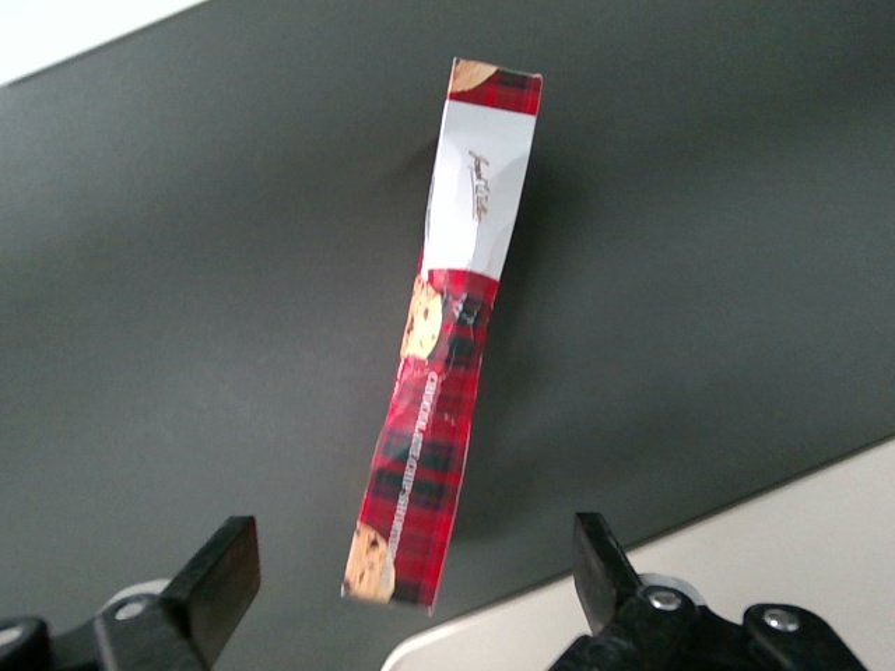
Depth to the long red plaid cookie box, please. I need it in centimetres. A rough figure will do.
22
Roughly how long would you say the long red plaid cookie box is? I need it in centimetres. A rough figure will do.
23
